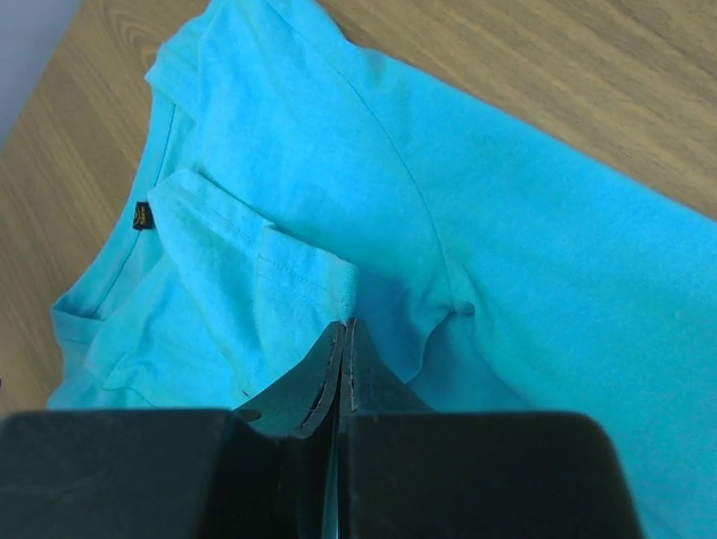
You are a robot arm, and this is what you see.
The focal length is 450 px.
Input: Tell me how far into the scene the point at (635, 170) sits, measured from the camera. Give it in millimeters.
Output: It's roughly 158 millimeters from the lens.
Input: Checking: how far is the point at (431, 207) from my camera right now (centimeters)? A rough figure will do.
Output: It's 19 centimeters away.
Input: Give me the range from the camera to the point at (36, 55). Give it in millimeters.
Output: The depth is 369 millimeters.
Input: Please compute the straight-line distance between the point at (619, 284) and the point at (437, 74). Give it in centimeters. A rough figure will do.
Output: It's about 11 centimeters.
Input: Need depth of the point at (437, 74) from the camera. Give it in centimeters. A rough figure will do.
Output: About 20 centimeters.
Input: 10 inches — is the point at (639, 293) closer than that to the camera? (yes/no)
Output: Yes
